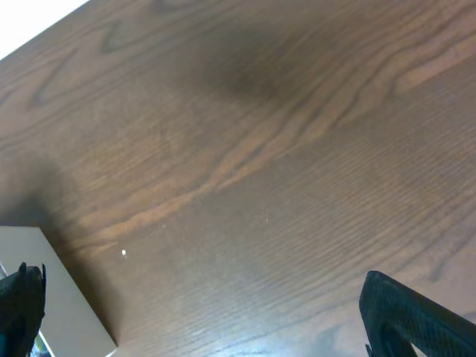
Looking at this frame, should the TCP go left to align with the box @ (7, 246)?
Yes
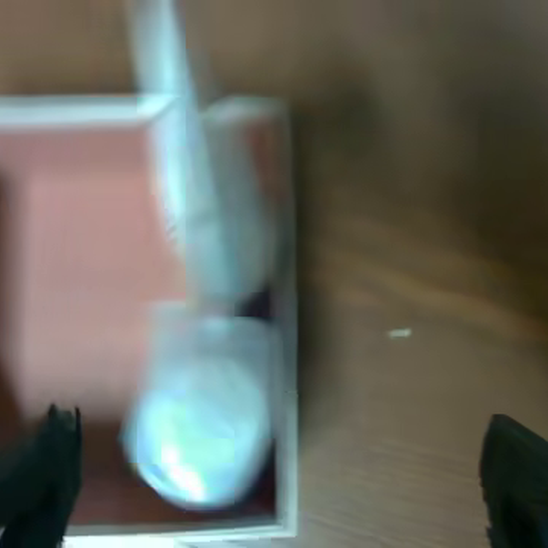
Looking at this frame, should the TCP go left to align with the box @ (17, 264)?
Yes
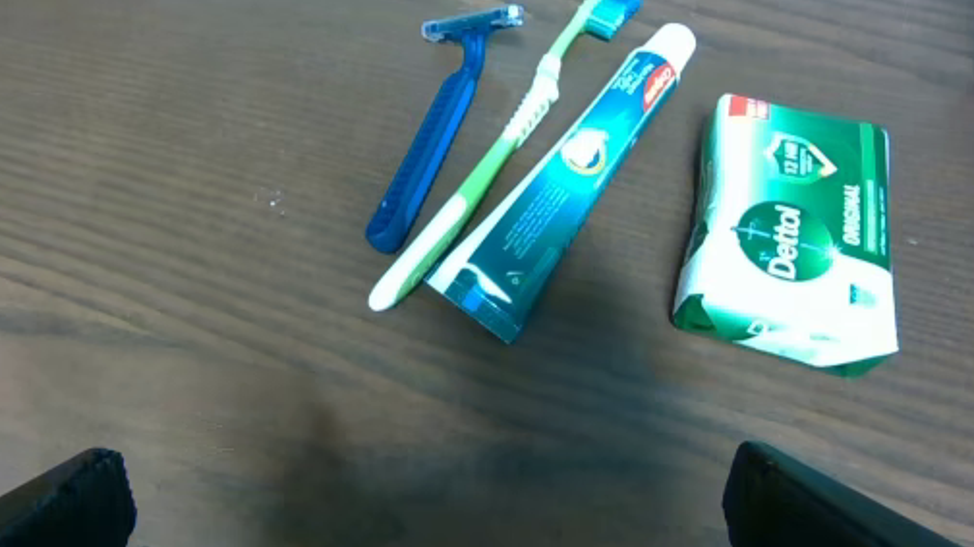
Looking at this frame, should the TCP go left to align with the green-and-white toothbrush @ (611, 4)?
No
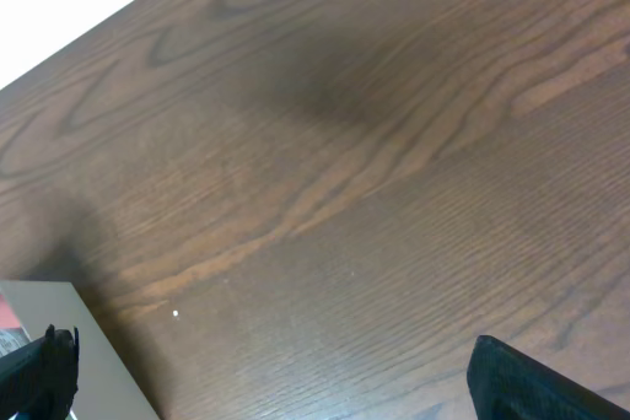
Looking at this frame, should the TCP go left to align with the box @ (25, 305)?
Yes
